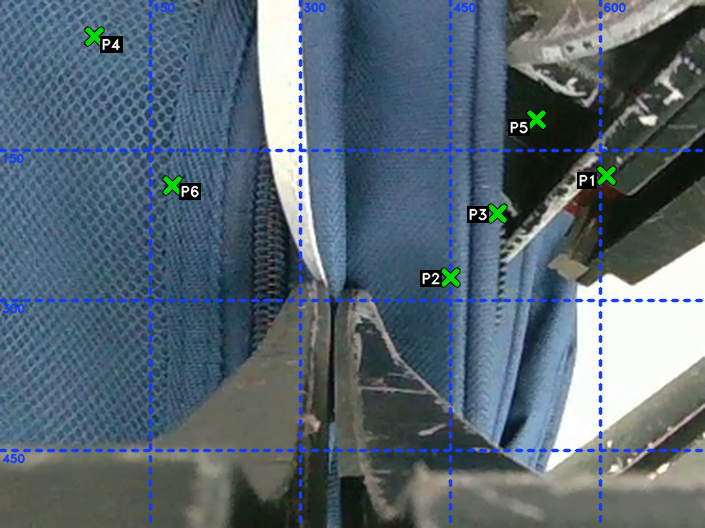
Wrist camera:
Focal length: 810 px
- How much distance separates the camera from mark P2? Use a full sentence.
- Measured from the camera, mark P2 is 5.8in away.
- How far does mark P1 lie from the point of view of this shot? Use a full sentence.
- The camera is separated from mark P1 by 5.6in.
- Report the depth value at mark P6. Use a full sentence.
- The camera sees mark P6 at a depth of 6.6in.
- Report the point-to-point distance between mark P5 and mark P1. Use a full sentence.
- The distance of mark P5 from mark P1 is about 1.0in.
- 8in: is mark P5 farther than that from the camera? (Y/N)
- N
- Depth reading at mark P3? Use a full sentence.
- The range from the camera to mark P3 is 5.9in.
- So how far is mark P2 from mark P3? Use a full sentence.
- From mark P2 to mark P3 it is 0.6in.
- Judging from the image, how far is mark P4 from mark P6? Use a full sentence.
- Between mark P4 and mark P6, the distance is 1.5in.
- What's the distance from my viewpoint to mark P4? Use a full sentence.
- The camera sees mark P4 at a depth of 6.7in.
